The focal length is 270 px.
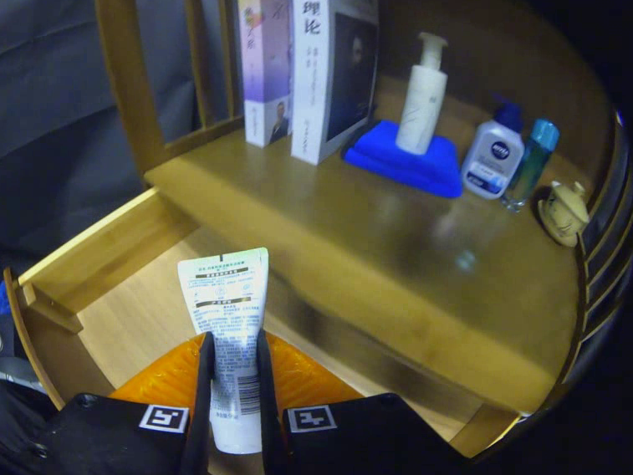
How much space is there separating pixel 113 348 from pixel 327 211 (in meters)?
0.272

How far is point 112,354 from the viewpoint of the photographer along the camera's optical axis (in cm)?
20.2

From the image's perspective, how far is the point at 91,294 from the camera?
0.226m

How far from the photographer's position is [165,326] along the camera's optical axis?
241 millimetres

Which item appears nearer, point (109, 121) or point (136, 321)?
point (136, 321)

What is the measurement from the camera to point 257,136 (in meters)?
0.298

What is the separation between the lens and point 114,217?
216 millimetres

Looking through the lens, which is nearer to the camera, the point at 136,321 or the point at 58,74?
the point at 136,321

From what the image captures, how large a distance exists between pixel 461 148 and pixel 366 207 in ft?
0.806

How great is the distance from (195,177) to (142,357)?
0.740ft

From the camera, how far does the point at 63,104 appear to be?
39.7cm

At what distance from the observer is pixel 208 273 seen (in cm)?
13.7

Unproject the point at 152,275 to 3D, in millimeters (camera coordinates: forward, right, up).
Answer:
(277, -189, -54)

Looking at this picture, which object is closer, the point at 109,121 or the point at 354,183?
the point at 354,183

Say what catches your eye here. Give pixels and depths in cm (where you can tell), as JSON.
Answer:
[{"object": "slim teal bottle", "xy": [530, 162]}, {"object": "white-and-blue bottle", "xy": [492, 158]}, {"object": "blue cloth", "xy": [410, 162], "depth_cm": 28.1}, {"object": "worktop", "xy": [368, 233], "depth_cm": 22.8}, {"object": "white pump bottle", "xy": [421, 96], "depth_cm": 25.7}, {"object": "white tube", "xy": [227, 334], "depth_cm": 13.1}]

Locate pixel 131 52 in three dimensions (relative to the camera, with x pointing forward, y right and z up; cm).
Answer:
(14.8, -15.0, 19.6)

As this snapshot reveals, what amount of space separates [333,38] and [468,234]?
0.241 meters

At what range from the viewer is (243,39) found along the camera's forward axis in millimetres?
202
